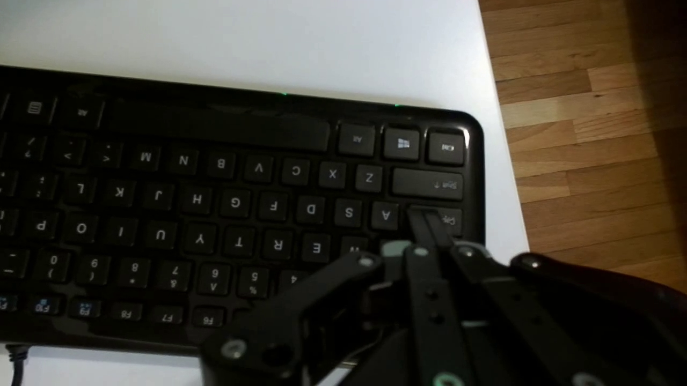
the keyboard z-depth	19.6 centimeters.
the key at (216, 272) aperture needed	1.5 centimeters.
distance between the keyboard at (189, 192) and the key at (216, 272)	4.2 centimeters.
depth to the key at (216, 272)	19.0 centimeters.
